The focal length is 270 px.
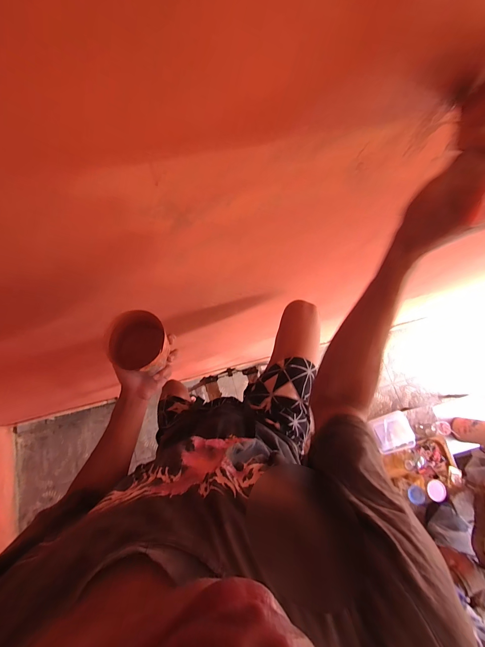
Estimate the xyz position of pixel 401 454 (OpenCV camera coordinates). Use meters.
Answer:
(0.891, 0.733, 1.538)

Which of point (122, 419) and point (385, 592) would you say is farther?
point (122, 419)

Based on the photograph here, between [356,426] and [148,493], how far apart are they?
257 mm

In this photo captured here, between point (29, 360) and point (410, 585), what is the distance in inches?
63.70

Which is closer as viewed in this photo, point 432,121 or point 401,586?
point 401,586

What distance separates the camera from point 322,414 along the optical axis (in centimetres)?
38.0

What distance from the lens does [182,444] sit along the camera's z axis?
44.7cm

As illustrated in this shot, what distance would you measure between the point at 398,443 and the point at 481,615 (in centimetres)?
66.2

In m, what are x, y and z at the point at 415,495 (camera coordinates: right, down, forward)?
(0.872, 0.863, 1.378)

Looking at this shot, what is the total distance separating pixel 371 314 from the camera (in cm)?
35.0

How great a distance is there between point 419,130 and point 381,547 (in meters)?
0.461

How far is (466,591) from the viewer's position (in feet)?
3.602

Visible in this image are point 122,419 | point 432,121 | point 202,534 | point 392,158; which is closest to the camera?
point 202,534

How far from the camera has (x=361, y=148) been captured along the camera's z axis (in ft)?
1.172

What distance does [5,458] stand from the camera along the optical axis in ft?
5.538

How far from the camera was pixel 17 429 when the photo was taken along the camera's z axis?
1.785 m

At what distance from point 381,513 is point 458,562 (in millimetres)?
1611

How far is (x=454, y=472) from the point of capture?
1.462m

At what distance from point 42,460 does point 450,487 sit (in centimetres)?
245.2

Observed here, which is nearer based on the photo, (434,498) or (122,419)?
(122,419)

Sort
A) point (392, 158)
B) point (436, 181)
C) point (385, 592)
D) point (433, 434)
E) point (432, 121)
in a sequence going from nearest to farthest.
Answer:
point (385, 592), point (436, 181), point (432, 121), point (392, 158), point (433, 434)

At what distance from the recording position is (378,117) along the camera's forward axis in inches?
12.70

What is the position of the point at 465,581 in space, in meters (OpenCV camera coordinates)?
(0.935, 1.082, 1.147)
